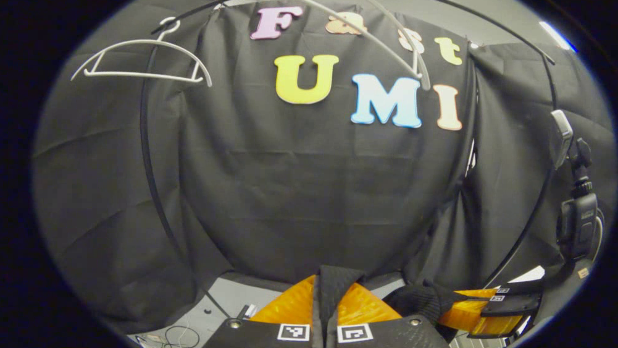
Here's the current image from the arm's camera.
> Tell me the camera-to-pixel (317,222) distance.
~106.0 centimetres.
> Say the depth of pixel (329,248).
~110.4 centimetres.
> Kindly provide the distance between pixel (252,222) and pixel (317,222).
~37.7 centimetres.
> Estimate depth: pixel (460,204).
~95.4 centimetres.
